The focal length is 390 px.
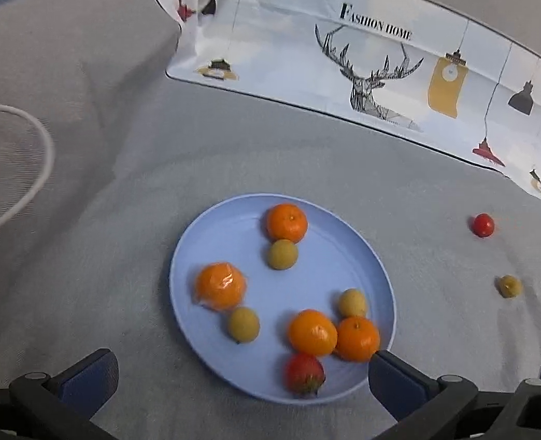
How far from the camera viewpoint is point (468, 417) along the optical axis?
79 mm

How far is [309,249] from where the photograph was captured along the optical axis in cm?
36.4

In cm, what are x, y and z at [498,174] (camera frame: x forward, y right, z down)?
(57.7, 39.0, -8.7)

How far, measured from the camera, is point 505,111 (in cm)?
61.7

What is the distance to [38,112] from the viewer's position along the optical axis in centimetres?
21.9

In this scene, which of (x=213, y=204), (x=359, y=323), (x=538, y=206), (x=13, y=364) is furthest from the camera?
(x=538, y=206)

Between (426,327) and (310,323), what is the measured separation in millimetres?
143

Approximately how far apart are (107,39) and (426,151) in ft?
1.504

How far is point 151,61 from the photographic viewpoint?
38.1cm

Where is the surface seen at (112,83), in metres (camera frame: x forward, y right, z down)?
(0.306, -0.136, -0.124)

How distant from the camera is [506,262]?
17.52 inches

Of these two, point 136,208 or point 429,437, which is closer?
point 429,437

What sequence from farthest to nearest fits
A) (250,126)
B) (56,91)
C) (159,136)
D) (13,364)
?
(250,126)
(159,136)
(56,91)
(13,364)

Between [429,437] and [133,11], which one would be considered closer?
[429,437]

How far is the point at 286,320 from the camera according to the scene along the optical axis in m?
0.313

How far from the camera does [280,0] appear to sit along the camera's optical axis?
55.2 cm

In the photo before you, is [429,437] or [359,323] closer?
[429,437]

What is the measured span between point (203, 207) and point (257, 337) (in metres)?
0.139

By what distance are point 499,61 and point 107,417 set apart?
76.5 centimetres

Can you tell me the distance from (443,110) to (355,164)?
10.89 inches

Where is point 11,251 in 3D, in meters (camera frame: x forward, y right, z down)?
(0.195, -0.156, 0.015)

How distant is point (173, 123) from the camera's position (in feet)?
1.444

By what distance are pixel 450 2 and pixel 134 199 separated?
583 mm
